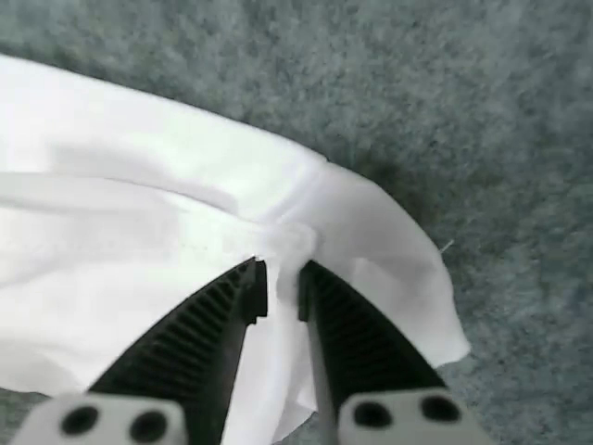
**Question:** Guess how far the surface at (x=156, y=60) is from the lens.
**Answer:** About 10.9 cm.

**Question:** What is the direct line distance between the surface at (x=156, y=60) and the surface at (x=545, y=106)?
**Answer:** About 10.1 cm.

**Question:** Between the surface at (x=397, y=30) and the surface at (x=526, y=367), which is further from where the shot was taken?
**Answer:** The surface at (x=526, y=367).

**Question:** How far away from the viewer does the surface at (x=467, y=95) sit?
**Answer:** About 10.9 cm.

**Question:** what's the real distance the surface at (x=526, y=367) to the surface at (x=299, y=156)
**Answer:** About 13.3 cm.

**Question:** Range to the surface at (x=299, y=156)?
**Answer:** About 11.8 cm.

**Question:** Which is further into the scene, the surface at (x=545, y=106) or the surface at (x=495, y=394)?
**Answer:** The surface at (x=495, y=394).

